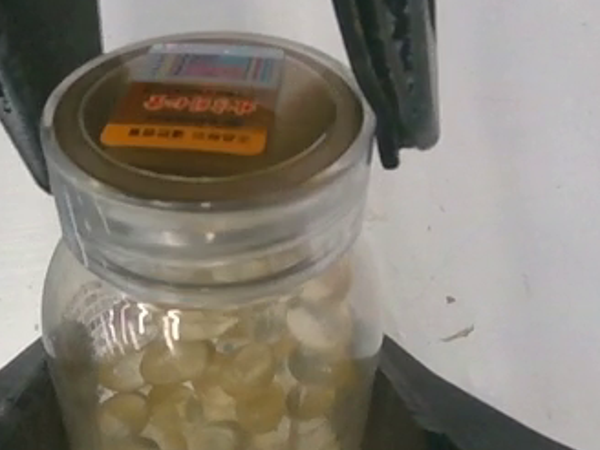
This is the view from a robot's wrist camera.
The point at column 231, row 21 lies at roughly 37.7 cm from the camera.
